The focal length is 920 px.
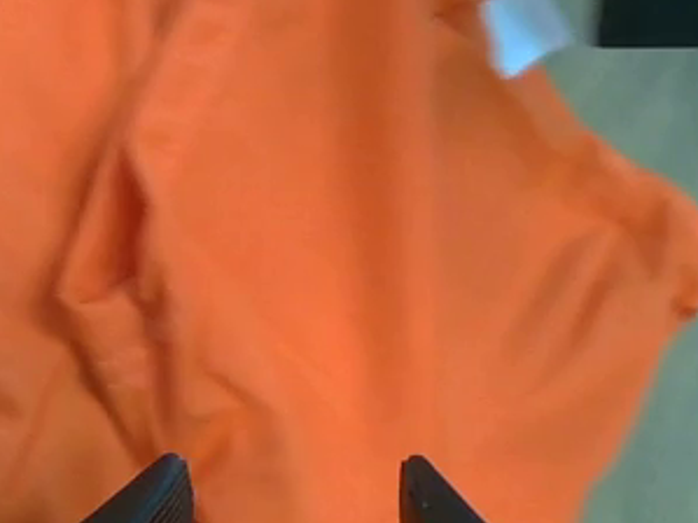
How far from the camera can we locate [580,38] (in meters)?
0.37

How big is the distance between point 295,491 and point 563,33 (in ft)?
0.62

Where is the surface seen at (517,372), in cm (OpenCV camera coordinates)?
(4.9, 3.3, 26.8)

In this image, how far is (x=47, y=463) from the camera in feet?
0.58

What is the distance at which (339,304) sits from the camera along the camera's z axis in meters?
0.23

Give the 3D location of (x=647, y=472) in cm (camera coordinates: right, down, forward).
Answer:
(10.8, 7.6, 32.6)

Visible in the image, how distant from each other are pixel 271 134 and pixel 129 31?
41mm

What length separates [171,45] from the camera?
22.0 cm

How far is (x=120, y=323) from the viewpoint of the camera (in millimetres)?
190

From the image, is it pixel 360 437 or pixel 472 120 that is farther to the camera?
pixel 472 120

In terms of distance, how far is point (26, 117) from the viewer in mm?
199

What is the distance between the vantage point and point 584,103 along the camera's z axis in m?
0.36

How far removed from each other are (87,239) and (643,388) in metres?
0.20

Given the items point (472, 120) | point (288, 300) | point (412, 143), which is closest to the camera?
point (288, 300)

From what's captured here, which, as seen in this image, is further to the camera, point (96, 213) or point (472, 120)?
point (472, 120)

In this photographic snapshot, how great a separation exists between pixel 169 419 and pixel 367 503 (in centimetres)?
5.7

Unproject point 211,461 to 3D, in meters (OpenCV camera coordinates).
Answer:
(-0.030, 0.044, 0.195)

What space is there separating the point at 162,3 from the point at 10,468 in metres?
0.12

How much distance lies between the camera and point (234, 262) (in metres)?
0.22

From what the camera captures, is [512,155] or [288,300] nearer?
[288,300]

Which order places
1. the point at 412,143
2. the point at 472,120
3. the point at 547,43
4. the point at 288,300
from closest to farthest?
the point at 288,300 < the point at 412,143 < the point at 472,120 < the point at 547,43

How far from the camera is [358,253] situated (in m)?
0.24

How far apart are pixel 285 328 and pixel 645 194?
157mm
